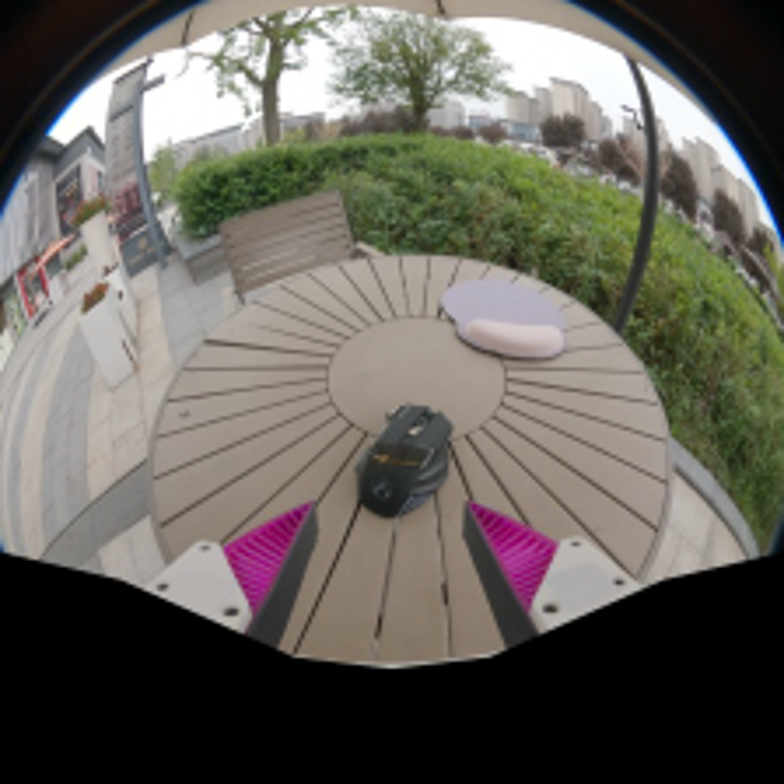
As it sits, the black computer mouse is 39mm tall.
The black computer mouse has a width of 71mm.
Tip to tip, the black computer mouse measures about 119mm.
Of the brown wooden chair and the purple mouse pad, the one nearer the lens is the purple mouse pad.
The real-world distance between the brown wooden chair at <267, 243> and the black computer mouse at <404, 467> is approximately 1023mm.
